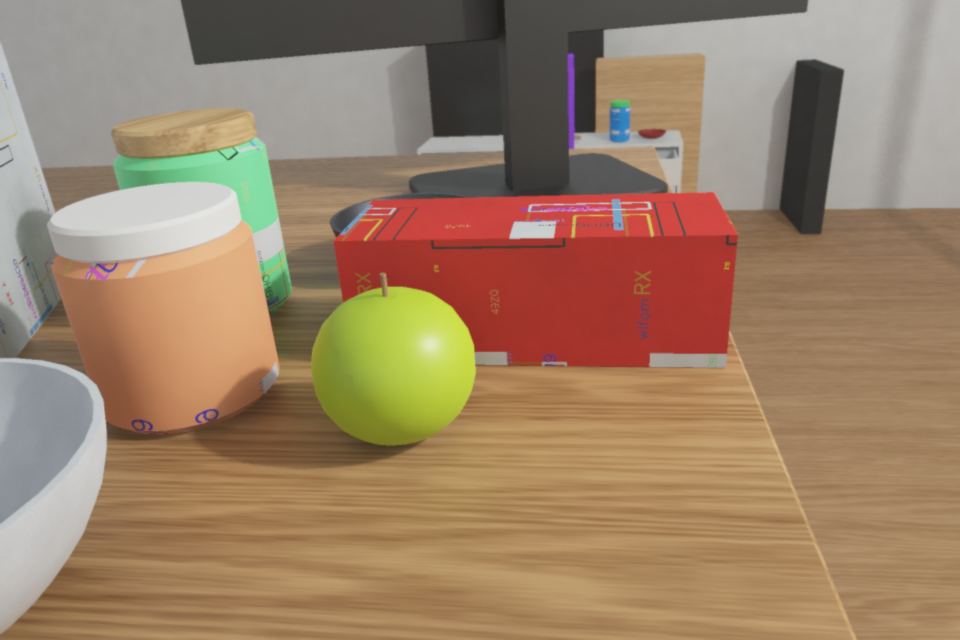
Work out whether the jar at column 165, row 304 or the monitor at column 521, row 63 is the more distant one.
monitor
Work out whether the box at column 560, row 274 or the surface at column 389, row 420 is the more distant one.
box at column 560, row 274
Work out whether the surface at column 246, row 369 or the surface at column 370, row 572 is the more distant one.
surface at column 246, row 369
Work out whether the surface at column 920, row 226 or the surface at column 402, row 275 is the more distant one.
surface at column 920, row 226
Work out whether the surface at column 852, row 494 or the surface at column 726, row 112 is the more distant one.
surface at column 726, row 112
